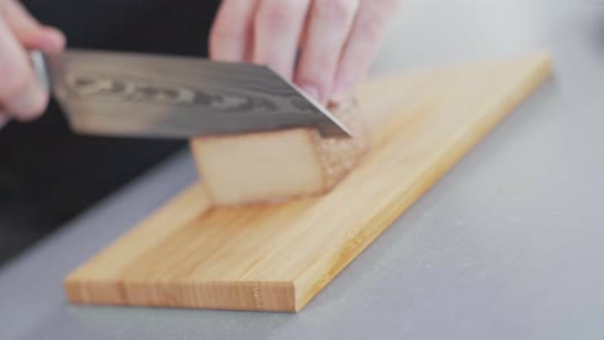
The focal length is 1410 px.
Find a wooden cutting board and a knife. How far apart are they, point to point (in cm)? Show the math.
Wooden cutting board: pixel (309, 224), depth ≈ 71.5 cm
Knife: pixel (176, 95), depth ≈ 80.1 cm
Offset across the image ≈ 10.2 cm
Depth offset = 80.1 - 71.5 = 8.6 cm
Distance = sqrt(offset across the image^2 + depth offset^2) = sqrt(10.2^2 + 8.6^2) = 13.3 cm
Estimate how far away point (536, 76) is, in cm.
85.7
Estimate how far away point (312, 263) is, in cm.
67.3
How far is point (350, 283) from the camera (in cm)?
67.3
